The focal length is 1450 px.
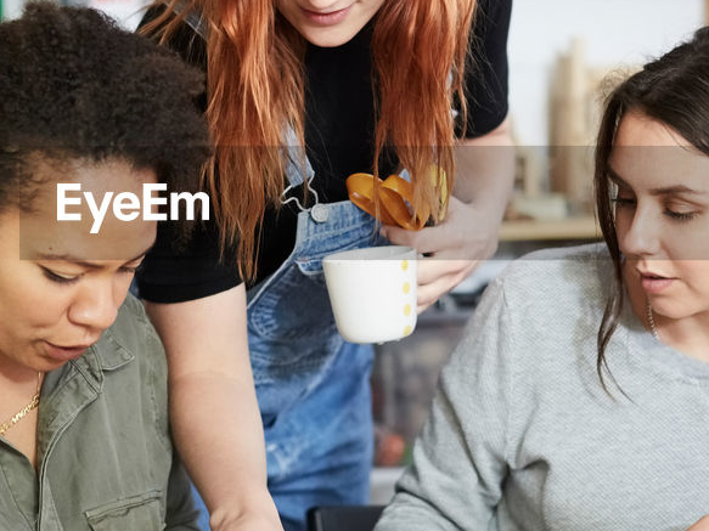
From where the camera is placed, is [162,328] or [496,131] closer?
[162,328]

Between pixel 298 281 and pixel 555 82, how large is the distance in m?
1.70

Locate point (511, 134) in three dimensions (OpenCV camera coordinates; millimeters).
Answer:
(170, -143, 1582)

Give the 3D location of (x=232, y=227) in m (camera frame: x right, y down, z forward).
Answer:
(-0.09, -0.03, 1.12)

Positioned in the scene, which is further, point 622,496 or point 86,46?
point 622,496

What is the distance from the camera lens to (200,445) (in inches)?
47.9

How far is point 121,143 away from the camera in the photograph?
37.6 inches

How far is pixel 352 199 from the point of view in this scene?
1.13 metres

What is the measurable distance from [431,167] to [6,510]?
0.41m

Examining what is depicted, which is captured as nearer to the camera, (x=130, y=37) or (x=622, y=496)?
(x=130, y=37)

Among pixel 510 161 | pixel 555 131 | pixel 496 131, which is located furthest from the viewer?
pixel 555 131

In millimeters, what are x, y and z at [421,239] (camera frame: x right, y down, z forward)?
(50, -19, 1087)

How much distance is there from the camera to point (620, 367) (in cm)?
137

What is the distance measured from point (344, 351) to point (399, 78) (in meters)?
0.46

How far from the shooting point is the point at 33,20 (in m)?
1.01

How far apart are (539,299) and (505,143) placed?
0.53 feet

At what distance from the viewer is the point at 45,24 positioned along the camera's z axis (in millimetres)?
992

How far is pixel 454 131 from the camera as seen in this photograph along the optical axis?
133cm

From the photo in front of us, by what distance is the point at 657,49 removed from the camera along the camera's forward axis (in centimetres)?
143

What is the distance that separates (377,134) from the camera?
1212 mm

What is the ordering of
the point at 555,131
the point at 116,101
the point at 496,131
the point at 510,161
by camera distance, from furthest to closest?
the point at 555,131 → the point at 496,131 → the point at 510,161 → the point at 116,101

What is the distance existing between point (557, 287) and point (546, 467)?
7.1 inches

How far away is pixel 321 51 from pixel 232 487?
40 centimetres
